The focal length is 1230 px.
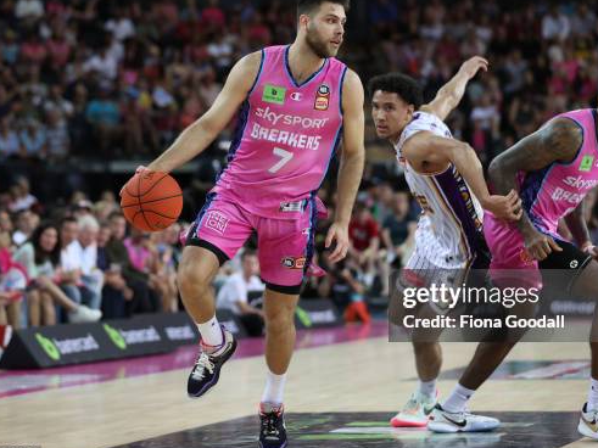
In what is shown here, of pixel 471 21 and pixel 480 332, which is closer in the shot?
pixel 480 332

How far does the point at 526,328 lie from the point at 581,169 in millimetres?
1021

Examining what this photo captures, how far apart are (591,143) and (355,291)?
12.3m

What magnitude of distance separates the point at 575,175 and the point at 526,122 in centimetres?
1468

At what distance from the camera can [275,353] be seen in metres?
7.18

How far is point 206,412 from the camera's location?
902cm

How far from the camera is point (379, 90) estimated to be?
7788 millimetres

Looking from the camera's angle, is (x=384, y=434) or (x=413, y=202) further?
(x=413, y=202)

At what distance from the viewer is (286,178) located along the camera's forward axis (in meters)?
7.01

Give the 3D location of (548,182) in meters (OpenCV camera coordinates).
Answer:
(1.53, -0.26, 7.54)

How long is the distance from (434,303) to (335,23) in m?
1.94

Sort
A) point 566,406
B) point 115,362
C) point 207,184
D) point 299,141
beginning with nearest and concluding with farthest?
point 299,141 < point 566,406 < point 115,362 < point 207,184

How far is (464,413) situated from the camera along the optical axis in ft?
25.4

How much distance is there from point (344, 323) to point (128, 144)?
529cm

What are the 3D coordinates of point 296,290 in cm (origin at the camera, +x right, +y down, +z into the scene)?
(-1, 38, 708)

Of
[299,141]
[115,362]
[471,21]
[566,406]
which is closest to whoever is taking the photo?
[299,141]

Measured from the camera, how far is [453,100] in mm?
8512

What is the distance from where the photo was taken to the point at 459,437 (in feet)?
24.5

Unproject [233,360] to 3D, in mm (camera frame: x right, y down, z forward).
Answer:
(-711, 1481, 13353)

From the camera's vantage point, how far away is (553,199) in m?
7.57

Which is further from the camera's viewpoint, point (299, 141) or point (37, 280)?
point (37, 280)

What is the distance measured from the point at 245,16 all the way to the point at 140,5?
222 centimetres

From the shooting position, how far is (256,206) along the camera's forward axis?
275 inches
